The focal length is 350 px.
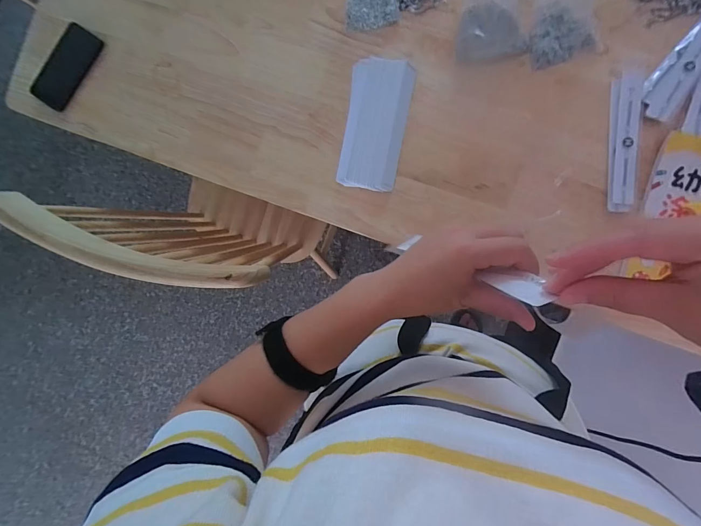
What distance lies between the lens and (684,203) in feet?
1.672

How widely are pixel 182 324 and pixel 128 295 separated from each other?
268 millimetres

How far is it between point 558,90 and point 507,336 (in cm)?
82.4

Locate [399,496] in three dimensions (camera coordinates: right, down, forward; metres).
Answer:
(0.025, 0.120, 0.180)

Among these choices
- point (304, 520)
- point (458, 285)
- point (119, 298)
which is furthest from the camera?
point (119, 298)

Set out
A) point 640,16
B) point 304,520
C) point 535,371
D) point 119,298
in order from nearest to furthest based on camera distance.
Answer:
point 304,520, point 535,371, point 640,16, point 119,298

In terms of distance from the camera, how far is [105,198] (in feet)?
4.487

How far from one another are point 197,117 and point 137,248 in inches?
10.12

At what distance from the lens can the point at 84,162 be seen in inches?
52.85

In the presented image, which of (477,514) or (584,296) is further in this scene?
(584,296)

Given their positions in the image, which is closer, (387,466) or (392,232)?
(387,466)

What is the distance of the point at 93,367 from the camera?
1.418 m

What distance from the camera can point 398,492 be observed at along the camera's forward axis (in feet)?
0.593

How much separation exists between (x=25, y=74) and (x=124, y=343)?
3.549 feet

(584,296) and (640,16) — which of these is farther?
(640,16)

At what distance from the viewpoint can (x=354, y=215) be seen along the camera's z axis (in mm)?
578

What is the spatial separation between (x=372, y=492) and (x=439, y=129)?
53.0 centimetres

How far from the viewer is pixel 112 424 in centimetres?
150.7

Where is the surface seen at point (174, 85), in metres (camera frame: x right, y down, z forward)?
(-0.308, -0.310, 0.608)

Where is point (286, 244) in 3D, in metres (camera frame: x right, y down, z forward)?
(-0.165, -0.048, 0.898)

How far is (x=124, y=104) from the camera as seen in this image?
0.600 m

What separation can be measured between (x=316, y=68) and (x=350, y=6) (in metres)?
0.111

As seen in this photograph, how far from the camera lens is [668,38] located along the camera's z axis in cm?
53.1
